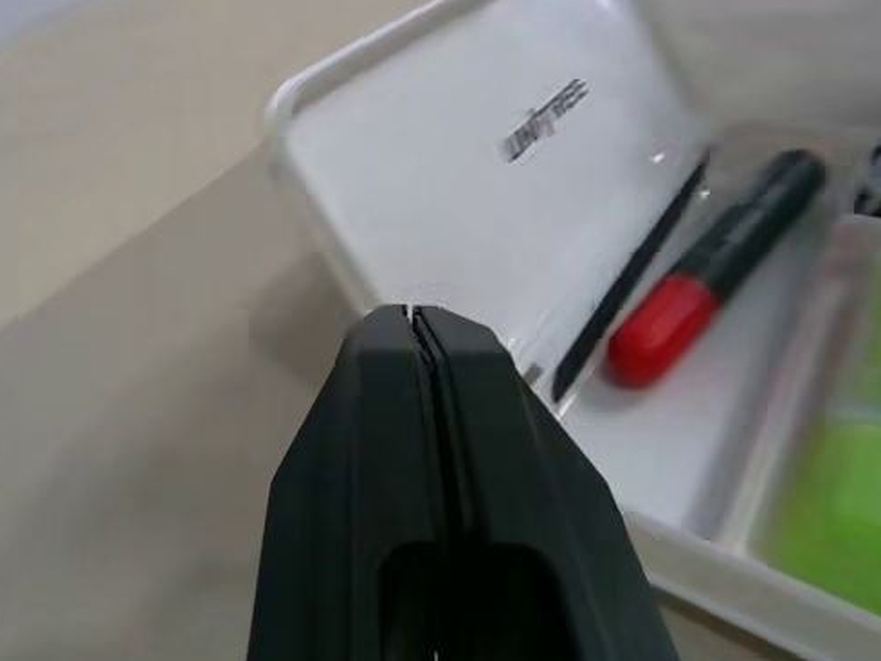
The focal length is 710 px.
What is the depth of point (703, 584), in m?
0.152
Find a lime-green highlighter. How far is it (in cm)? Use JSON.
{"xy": [858, 523], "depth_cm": 15.6}
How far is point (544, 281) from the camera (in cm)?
21.0
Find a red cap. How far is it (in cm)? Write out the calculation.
Pixel: (678, 308)
Endpoints: (636, 310), (683, 352)
Size in pixels = sqrt((683 - 636)^2 + (352 - 310)^2) = 63 px
True size: about 1.7 cm
Depth = focal length * true size / size in pixels = 710 * 1.7 / 63 = 19.2 cm
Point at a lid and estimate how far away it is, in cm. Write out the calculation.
Pixel: (481, 159)
Endpoints: (421, 7), (594, 306)
Size in pixels = sqrt((594 - 421)^2 + (306 - 7)^2) = 345 px
True size: about 10.4 cm
Depth = focal length * true size / size in pixels = 710 * 10.4 / 345 = 21.4 cm
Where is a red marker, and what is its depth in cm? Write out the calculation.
Pixel: (654, 335)
Endpoints: (692, 247), (738, 288)
Size in pixels = sqrt((738 - 692)^2 + (288 - 247)^2) = 62 px
True size: about 1.8 cm
Depth = focal length * true size / size in pixels = 710 * 1.8 / 62 = 20.6 cm
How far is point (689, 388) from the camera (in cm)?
20.1
